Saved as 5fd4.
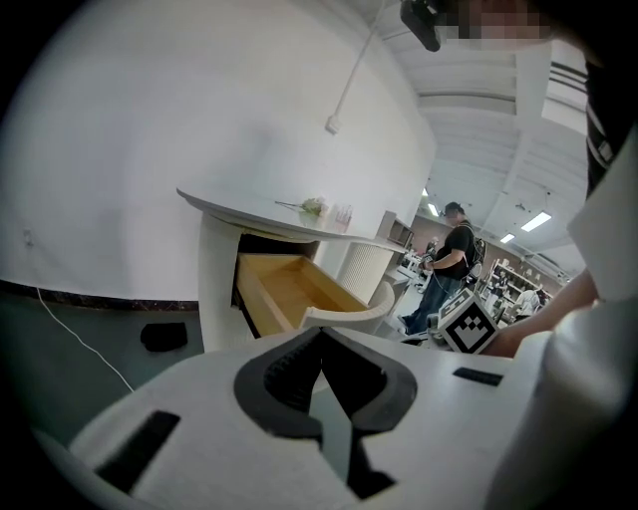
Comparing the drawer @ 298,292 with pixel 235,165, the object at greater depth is pixel 235,165.
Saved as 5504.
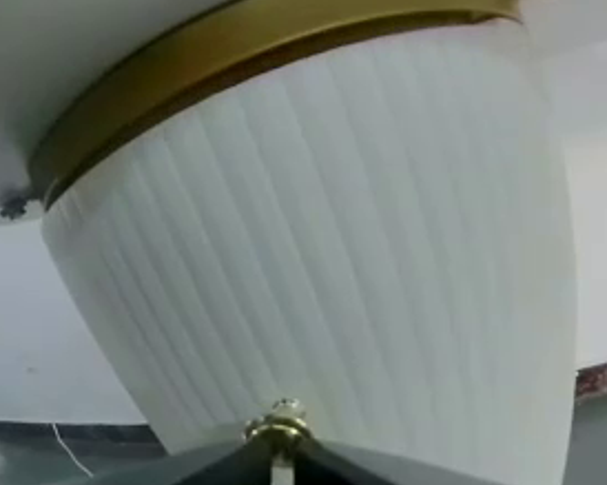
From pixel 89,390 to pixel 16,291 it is 0.454 m.
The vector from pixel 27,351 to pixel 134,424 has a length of 0.544 m.
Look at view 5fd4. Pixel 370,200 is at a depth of 1.327 m.
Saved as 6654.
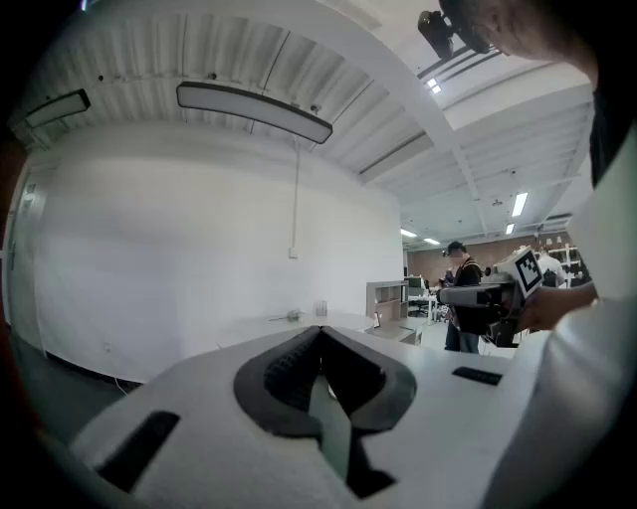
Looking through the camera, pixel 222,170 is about 1.146 m away.
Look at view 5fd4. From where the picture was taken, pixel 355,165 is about 1.045 m away.
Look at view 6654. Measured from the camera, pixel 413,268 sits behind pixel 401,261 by 3.131 m.
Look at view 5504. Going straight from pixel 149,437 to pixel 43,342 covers 0.533 m.
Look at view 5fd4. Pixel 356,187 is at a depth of 1.152 m.
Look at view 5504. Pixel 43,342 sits 0.991 m from the camera.
